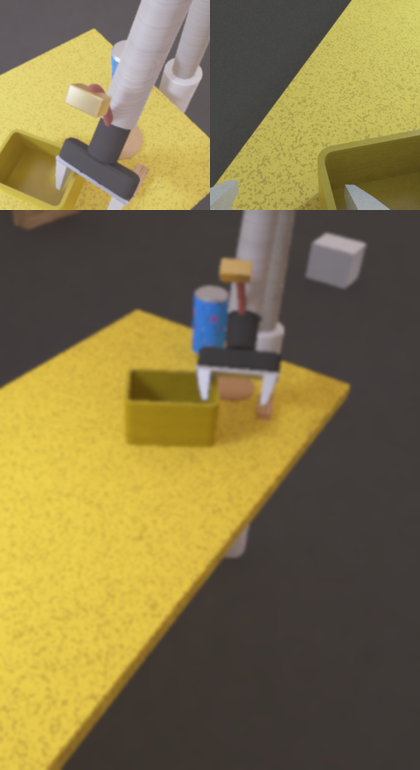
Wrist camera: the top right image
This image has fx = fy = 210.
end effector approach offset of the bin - 6.9 cm
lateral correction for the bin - Right by 13.3 cm
